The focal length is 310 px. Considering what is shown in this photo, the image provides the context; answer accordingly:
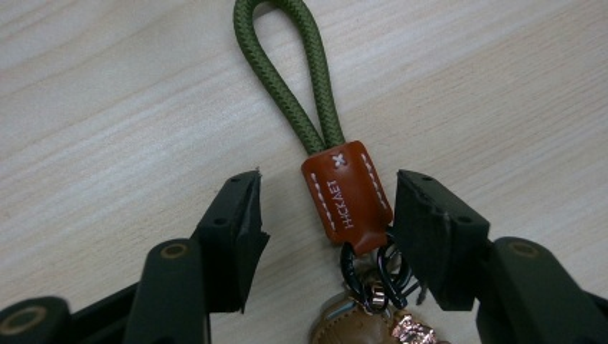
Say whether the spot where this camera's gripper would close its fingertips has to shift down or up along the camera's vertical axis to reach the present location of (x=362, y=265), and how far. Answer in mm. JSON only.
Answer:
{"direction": "down", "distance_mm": 28}

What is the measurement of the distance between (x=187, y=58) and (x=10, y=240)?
92 millimetres

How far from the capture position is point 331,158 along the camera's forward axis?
108 millimetres

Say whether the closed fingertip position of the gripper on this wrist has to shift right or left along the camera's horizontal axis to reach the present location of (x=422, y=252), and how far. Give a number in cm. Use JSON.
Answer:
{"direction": "right", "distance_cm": 2.1}

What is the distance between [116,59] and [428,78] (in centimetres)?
11.9

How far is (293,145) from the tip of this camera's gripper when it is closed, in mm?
23

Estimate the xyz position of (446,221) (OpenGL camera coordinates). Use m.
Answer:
(0.032, -0.011, -0.069)

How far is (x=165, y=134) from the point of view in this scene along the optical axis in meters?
0.12

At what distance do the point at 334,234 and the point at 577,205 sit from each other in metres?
0.10

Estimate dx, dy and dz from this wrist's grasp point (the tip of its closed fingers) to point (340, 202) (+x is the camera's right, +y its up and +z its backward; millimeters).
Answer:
(3, -3, 4)

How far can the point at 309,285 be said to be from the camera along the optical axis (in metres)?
0.12

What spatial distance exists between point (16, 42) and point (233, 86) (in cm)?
7.9

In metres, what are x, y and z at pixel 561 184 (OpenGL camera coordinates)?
(0.106, -0.005, -0.127)

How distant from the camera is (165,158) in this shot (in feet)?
0.38

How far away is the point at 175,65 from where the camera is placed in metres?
0.12

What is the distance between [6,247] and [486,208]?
0.600 feet

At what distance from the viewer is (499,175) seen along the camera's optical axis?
12.5 cm

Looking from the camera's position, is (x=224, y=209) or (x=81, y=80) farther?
(x=81, y=80)

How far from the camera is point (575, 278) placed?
12.8cm

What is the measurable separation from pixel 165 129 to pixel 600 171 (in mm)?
175

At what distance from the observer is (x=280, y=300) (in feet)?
0.39

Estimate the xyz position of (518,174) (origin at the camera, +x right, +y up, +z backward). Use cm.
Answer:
(8.7, -0.1, -12.5)

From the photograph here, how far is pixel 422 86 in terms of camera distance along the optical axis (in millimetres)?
122

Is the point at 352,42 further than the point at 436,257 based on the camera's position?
Yes

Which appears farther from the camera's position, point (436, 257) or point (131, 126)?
point (131, 126)
